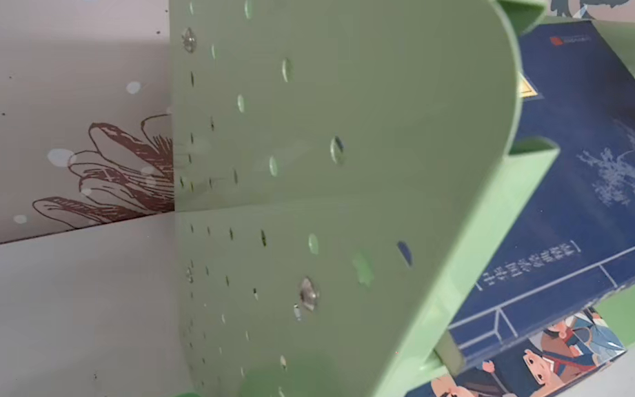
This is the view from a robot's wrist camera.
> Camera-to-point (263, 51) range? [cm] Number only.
13.8
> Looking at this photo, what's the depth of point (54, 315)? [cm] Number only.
41.6
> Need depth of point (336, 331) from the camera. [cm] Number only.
12.2
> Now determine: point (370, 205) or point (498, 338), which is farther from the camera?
point (498, 338)
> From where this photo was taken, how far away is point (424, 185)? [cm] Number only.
8.0
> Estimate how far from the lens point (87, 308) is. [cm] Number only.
42.4
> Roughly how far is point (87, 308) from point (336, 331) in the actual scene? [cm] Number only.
36.2
